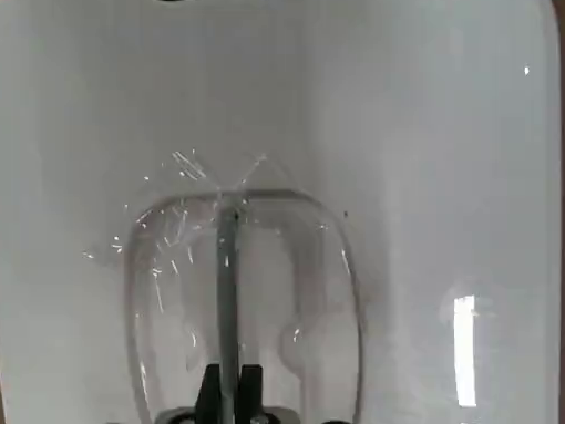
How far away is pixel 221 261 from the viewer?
16.4 centimetres

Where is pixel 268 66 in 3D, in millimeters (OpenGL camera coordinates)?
(-5, 52, -156)

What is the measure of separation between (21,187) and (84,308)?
57 millimetres

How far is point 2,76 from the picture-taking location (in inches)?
6.68

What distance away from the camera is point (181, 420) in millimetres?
106

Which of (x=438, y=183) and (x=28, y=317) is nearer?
(x=438, y=183)

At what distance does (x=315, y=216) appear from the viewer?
15.8cm

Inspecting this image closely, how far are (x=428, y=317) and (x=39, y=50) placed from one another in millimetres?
181

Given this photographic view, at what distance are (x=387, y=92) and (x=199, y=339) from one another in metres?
0.116

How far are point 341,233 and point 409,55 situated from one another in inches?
2.56

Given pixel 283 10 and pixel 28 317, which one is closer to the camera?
pixel 283 10

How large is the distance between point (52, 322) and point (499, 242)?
0.178m

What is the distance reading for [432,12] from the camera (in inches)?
5.85

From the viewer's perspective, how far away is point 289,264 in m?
0.161

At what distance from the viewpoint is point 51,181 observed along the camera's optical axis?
170 millimetres

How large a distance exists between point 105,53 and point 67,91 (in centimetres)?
2.2

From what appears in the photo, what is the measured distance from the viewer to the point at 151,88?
6.38 inches

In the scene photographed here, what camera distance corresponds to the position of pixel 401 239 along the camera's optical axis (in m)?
0.155

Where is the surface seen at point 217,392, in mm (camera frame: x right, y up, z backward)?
(-20, -55, -127)

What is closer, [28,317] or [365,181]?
[365,181]

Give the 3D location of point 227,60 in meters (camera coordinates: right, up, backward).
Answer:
(-0.020, 0.055, -0.158)
